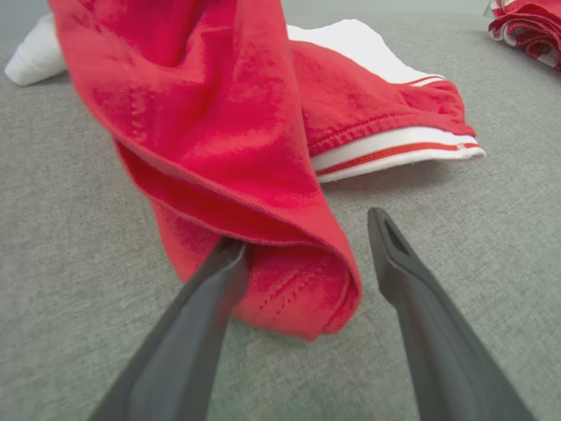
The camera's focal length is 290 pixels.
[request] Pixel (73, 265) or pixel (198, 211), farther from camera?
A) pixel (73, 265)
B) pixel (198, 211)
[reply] A
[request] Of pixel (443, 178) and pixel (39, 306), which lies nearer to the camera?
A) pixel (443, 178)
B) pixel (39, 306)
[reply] B
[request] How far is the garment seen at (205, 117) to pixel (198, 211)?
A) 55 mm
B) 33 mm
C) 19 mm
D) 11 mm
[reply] B
